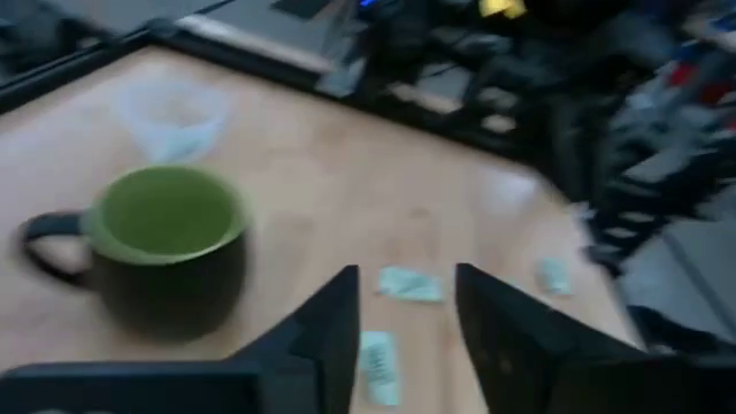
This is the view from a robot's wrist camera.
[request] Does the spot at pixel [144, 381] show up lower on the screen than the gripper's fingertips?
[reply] yes
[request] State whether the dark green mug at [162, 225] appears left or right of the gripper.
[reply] left
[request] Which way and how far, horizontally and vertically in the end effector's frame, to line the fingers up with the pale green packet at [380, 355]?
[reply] left: 0.3cm, down: 15.9cm
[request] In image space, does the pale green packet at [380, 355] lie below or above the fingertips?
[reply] below
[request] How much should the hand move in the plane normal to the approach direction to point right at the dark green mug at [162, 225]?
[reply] left: 15.7cm, down: 4.3cm
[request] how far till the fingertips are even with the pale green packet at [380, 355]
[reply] 14.8cm
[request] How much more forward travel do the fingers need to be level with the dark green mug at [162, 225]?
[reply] 14.4cm
